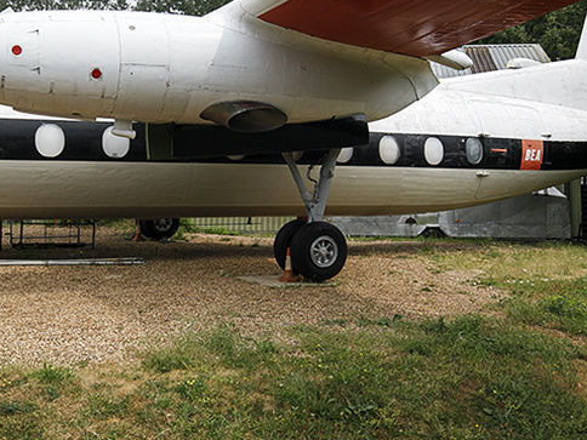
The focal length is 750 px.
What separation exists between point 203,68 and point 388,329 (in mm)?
3585

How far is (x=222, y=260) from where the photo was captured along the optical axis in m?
13.5

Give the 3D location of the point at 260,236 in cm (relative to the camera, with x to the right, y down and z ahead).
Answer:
(-91, 40, 1936)

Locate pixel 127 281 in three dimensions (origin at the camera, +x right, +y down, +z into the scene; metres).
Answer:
(-2.35, 0.85, 10.45)

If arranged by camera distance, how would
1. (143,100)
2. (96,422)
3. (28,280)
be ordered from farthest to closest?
(28,280) → (143,100) → (96,422)

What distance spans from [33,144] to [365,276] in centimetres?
553

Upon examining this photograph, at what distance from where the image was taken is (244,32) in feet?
29.1

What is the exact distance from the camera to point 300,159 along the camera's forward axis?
13.0 meters

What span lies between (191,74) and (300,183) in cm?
328

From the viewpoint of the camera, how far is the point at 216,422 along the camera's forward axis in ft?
18.4

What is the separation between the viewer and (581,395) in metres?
7.04

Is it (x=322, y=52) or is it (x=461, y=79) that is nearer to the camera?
(x=322, y=52)

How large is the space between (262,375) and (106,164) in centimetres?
629

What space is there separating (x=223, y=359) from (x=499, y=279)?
666 cm

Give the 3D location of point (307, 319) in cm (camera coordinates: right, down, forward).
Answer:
(13, 110, 864)

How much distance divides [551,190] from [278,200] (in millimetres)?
12128

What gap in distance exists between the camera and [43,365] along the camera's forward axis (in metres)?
6.29

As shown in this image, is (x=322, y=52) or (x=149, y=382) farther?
(x=322, y=52)

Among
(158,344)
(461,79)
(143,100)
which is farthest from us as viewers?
(461,79)

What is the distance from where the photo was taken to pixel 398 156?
45.9ft

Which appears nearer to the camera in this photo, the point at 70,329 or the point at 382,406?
the point at 382,406

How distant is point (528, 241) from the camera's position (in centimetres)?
2098

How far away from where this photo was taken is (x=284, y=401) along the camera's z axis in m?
5.97
